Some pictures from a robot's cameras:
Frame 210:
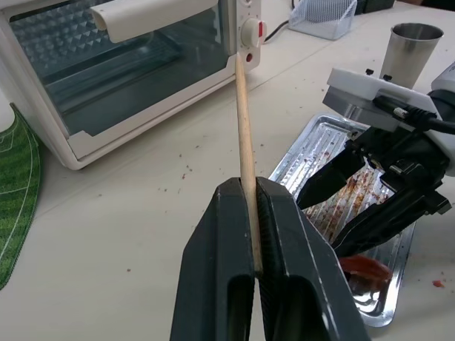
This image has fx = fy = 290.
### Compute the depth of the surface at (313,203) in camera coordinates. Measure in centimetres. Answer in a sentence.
The z-distance from the camera to the surface at (313,203) is 27.4 cm.

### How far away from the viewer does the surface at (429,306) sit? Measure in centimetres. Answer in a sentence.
Looking through the camera, the surface at (429,306) is about 21.8 cm away.

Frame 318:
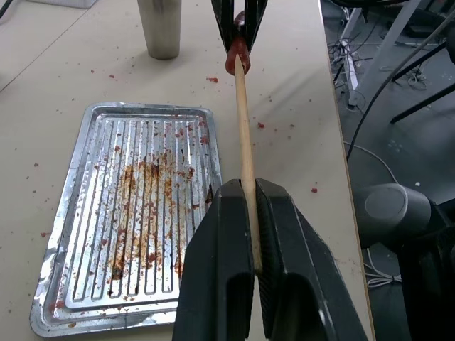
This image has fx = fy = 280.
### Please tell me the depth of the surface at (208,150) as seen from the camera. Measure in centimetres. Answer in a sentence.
Along the camera's viewing axis, the surface at (208,150) is 29.3 cm out.

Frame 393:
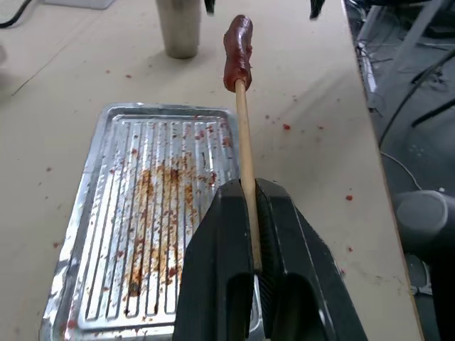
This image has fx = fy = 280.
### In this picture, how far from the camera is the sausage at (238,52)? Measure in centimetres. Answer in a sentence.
The distance from the camera to the sausage at (238,52) comes out to 15.3 cm.

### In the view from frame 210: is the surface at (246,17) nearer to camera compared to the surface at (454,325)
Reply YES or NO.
NO

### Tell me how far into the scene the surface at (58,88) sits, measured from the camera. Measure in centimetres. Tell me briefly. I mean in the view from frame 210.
The surface at (58,88) sits 27.6 cm from the camera.

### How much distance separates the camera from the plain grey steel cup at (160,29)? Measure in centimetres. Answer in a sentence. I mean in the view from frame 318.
The z-distance from the camera to the plain grey steel cup at (160,29) is 36.8 cm.

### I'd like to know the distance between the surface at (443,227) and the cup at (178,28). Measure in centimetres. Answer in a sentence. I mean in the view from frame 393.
The straight-line distance between the surface at (443,227) and the cup at (178,28) is 42.2 cm.

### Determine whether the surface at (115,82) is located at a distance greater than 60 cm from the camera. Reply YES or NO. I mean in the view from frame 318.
NO

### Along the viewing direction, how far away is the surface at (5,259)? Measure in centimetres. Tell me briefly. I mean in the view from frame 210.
The surface at (5,259) sits 27.3 cm from the camera.

